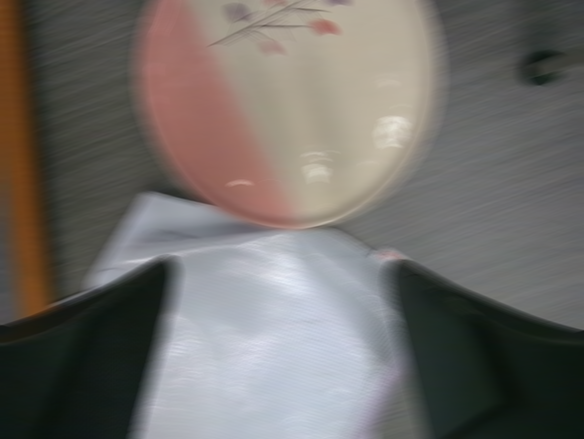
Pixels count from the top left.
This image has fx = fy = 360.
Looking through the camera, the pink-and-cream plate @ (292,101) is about 25.9 cm away.
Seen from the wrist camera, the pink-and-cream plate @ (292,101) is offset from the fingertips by 0.4 cm to the right.
